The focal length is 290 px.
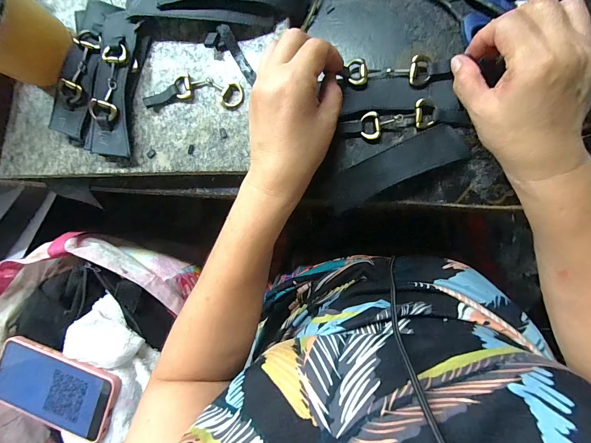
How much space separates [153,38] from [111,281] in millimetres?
283

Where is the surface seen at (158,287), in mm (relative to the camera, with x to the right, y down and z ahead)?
(-180, 86, 380)

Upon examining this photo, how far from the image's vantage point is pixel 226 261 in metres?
0.246

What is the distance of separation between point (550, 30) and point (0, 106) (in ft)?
1.629

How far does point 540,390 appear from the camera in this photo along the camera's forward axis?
6.44 inches

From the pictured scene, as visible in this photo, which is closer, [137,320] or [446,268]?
[446,268]

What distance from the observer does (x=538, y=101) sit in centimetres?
19.9

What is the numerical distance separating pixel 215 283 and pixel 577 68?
0.306 m

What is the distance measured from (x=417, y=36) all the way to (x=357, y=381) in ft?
0.984

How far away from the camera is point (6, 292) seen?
0.400m

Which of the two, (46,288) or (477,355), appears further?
(46,288)

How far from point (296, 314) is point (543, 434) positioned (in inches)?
8.10

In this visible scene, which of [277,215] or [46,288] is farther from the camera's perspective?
[46,288]

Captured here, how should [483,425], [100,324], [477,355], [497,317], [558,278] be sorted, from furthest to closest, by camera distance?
[100,324] → [497,317] → [558,278] → [477,355] → [483,425]

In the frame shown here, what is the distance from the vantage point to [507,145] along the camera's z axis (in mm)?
220

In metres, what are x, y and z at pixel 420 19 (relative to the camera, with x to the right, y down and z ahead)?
(0.116, -0.187, 0.269)

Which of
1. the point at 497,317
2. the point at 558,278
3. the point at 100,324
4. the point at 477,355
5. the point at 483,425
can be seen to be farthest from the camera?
the point at 100,324

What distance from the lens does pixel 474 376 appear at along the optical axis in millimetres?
184

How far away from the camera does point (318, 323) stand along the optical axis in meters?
0.292

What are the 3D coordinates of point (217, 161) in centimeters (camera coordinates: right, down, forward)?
(-7.6, -5.8, 28.0)

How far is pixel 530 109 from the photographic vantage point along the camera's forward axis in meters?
0.203

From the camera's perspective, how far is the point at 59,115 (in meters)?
0.287

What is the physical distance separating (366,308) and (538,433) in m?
0.146
